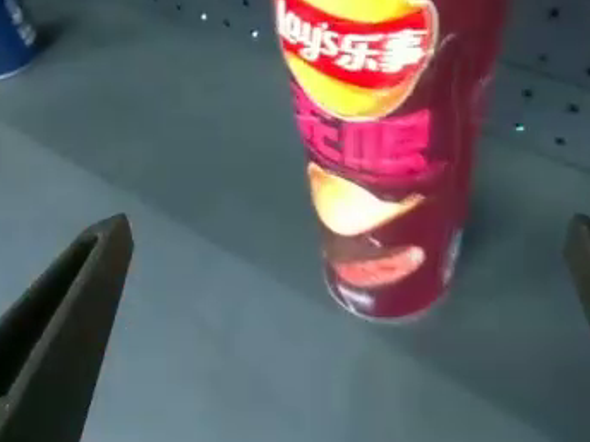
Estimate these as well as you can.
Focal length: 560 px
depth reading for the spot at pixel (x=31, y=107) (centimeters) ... 39.8
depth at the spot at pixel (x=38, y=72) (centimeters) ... 42.2
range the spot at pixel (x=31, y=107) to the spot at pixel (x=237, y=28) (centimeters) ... 15.3
